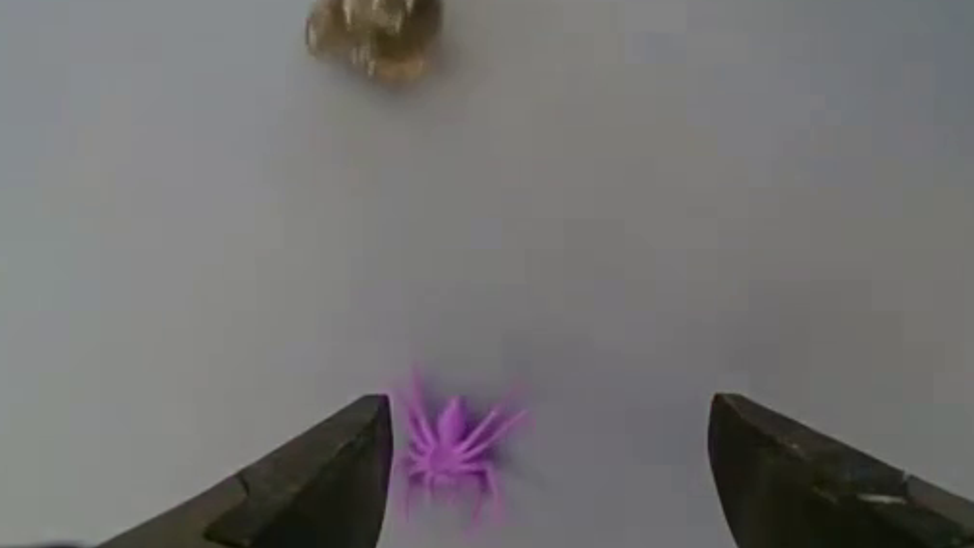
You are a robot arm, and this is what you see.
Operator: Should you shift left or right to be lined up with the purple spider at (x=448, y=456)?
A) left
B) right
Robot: A
